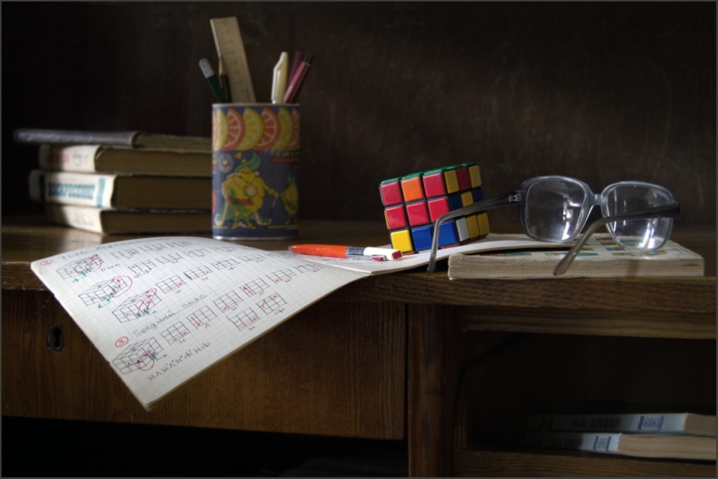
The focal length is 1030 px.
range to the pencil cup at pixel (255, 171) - 84.9 centimetres
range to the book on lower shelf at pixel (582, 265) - 64.2 centimetres
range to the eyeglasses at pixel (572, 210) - 70.7 centimetres
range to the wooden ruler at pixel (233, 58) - 91.7 centimetres
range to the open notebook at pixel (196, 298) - 64.3 centimetres
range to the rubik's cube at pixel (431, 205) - 71.9 centimetres
